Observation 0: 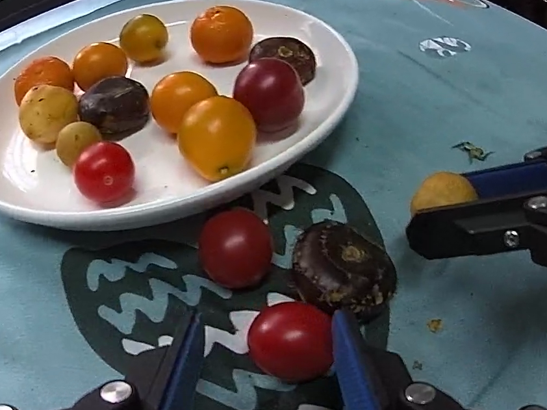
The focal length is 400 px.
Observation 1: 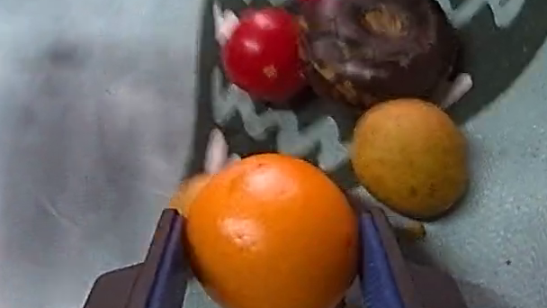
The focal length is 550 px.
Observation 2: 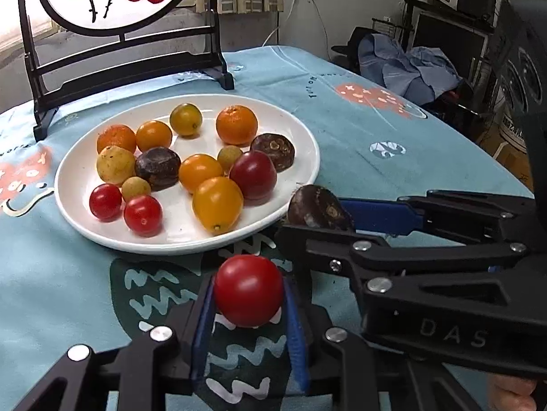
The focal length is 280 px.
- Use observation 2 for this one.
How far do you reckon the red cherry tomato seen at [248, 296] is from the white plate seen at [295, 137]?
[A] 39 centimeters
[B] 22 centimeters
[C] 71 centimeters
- [B] 22 centimeters
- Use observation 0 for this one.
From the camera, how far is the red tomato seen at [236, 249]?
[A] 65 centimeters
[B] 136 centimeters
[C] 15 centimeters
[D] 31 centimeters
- [C] 15 centimeters
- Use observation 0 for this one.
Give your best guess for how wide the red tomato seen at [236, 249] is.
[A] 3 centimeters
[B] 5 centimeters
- [A] 3 centimeters
